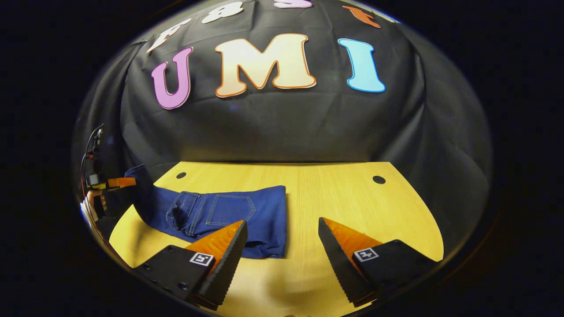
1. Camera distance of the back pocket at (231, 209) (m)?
0.348 m
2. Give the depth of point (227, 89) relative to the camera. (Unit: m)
0.424 m
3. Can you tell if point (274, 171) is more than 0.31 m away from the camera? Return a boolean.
true
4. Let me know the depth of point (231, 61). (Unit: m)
0.361 m
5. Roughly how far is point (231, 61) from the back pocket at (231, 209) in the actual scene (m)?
0.564 m
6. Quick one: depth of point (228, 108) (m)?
0.471 m
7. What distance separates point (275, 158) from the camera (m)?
0.597 m
